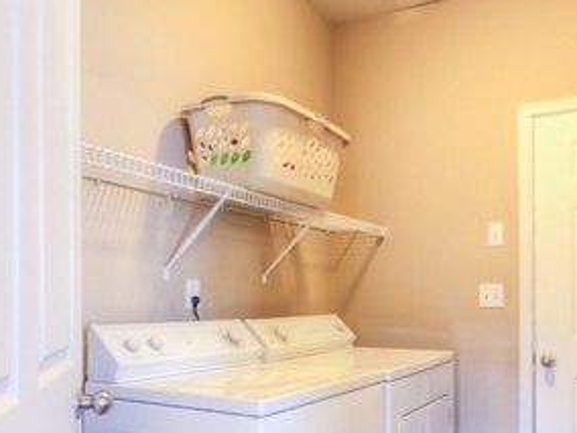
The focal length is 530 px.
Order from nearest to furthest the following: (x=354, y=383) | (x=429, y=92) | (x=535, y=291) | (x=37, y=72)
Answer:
1. (x=37, y=72)
2. (x=354, y=383)
3. (x=535, y=291)
4. (x=429, y=92)

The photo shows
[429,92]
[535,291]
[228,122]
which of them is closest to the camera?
[228,122]

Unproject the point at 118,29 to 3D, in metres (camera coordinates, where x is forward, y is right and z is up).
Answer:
(1.89, -0.53, 0.58)

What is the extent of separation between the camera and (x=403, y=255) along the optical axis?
2.74 metres

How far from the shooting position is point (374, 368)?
175 centimetres

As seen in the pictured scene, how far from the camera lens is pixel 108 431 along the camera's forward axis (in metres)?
1.41

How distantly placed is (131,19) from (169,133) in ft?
1.22

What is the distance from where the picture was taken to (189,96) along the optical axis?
7.07ft

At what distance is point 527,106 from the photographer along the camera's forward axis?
8.13ft

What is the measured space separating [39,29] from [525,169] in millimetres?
2174

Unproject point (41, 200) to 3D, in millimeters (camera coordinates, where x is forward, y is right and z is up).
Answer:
(794, -335, 15)

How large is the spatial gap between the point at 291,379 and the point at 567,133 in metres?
1.75

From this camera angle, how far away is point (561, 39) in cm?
245

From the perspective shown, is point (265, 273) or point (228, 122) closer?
point (228, 122)

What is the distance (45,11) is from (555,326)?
226cm

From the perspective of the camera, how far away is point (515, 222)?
7.99 feet

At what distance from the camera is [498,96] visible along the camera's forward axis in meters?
2.57

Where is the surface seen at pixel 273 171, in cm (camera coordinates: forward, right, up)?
(192, -4, 14)

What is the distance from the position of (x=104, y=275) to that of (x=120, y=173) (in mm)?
337

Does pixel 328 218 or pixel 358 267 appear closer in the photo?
pixel 328 218

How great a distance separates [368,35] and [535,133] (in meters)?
1.09

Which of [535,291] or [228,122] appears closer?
[228,122]

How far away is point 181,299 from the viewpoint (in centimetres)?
201
